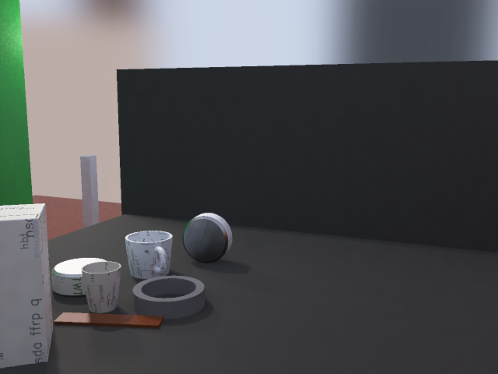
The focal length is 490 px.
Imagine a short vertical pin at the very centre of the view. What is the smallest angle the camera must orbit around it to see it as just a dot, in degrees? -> 81
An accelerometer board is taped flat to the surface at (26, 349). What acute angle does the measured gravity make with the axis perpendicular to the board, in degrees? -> 90
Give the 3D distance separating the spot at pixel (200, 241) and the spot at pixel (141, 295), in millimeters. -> 217
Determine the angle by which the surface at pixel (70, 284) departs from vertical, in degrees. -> 0
